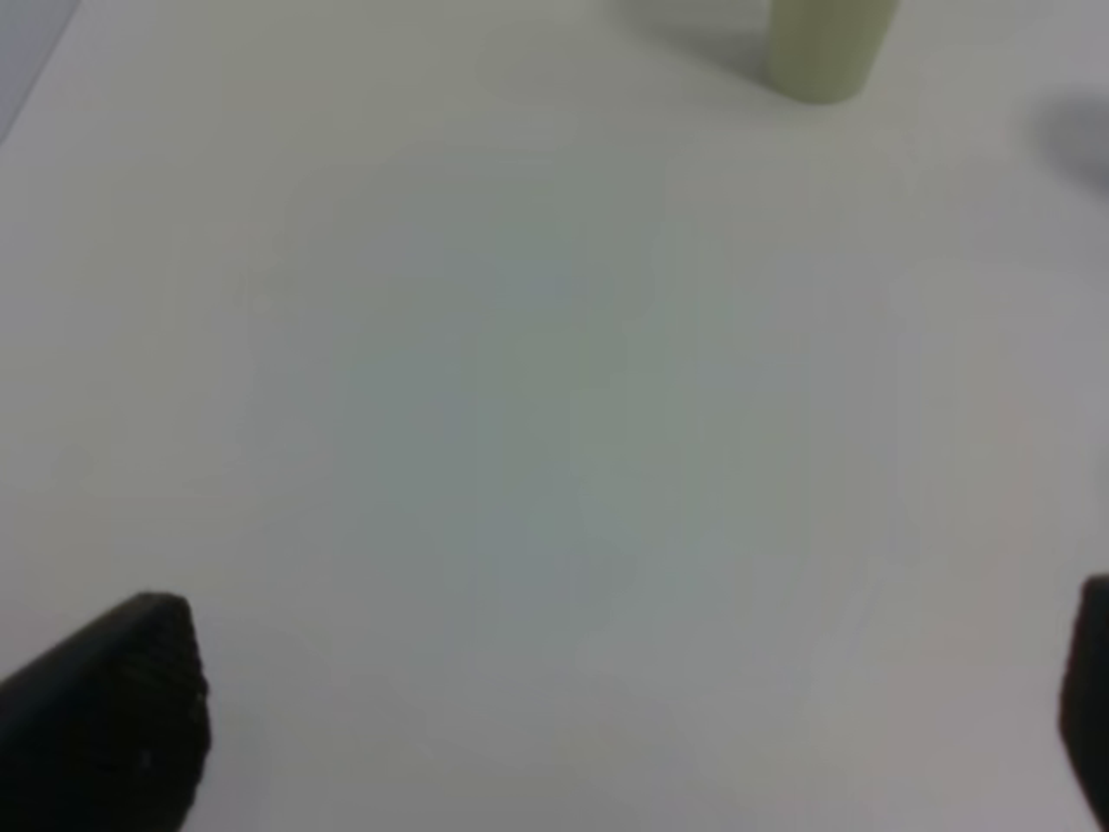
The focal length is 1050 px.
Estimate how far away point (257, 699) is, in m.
0.297
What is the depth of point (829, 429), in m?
0.364
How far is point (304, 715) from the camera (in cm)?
29.5
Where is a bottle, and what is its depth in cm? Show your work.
Location: (825, 42)
Edges: (770, 52), (877, 52)
Size in pixels = 877 - 770 = 107 px
Actual size ≈ 4.6 cm
Distance = focal length * actual size / size in pixels = 1050 * 4.6 / 107 = 45.1 cm
